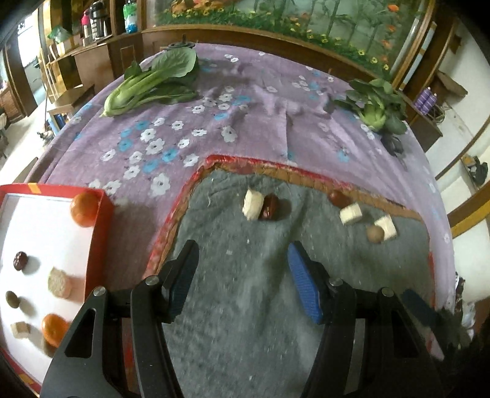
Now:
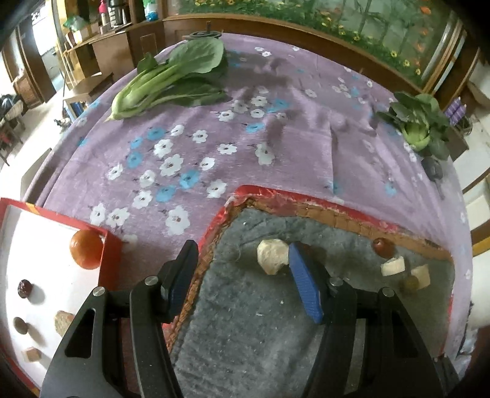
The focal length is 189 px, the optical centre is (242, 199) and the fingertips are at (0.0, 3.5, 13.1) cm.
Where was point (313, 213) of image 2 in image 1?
[269, 171]
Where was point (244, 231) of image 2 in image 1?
[212, 185]
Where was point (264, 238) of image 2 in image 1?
[229, 190]
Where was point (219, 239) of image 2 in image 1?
[193, 192]
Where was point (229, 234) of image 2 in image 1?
[201, 188]
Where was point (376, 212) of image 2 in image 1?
[329, 173]
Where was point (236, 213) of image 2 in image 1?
[206, 174]
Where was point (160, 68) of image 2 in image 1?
[144, 74]
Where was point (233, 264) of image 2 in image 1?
[205, 210]
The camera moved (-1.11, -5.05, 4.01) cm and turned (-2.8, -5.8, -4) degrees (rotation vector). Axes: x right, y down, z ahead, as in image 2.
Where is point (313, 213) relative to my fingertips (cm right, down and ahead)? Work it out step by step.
In image 1: (269, 171)
Lens distortion: small
With the camera's turn undone = (269, 171) rotated by (2.8, 5.8, 4) degrees = (291, 164)
Disparity in y = 164 − 213 = -49 px
Pixels from centre = 164 − 199 = -35 px
Depth = (focal length × move down − pixels from centre × move ahead) / disparity = (189 × (-5.05) − (-35) × 4.01) / (-49) = (-954.45 − (-140.35)) / (-49) = -814.1 / (-49) = 16.6 cm
Right of the camera ≈ 6.5 cm
Down from the camera ≈ 1.3 cm
From the fingertips = (right, down, depth) − fingertips = (6.5, 1.3, 16.6) − (0.0, 3.5, 13.1) = (6.5, -2.2, 3.5) cm
Between the fingers? no
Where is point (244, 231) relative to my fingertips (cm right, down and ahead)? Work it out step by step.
In image 1: (212, 185)
Lens distortion: small
With the camera's turn undone = (212, 185) rotated by (2.8, 5.8, 4) degrees = (233, 174)
Disparity in y = 174 − 231 = -57 px
Pixels from centre = 174 − 199 = -25 px
Depth = (focal length × move down − pixels from centre × move ahead) / disparity = (189 × (-5.05) − (-25) × 4.01) / (-57) = (-954.45 − (-100.25)) / (-57) = -854.2 / (-57) = 15.0 cm
Right of the camera = (x − centre x) × depth / focal length = (244 − 242) × 15.0 / 189 = 0.2 cm
Down from the camera = (y − centre y) × depth / focal length = (231 − 199) × 15.0 / 189 = 2.5 cm
From the fingertips = (right, down, depth) − fingertips = (0.2, 2.5, 15.0) − (0.0, 3.5, 13.1) = (0.2, -1.0, 1.9) cm
Between the fingers? no
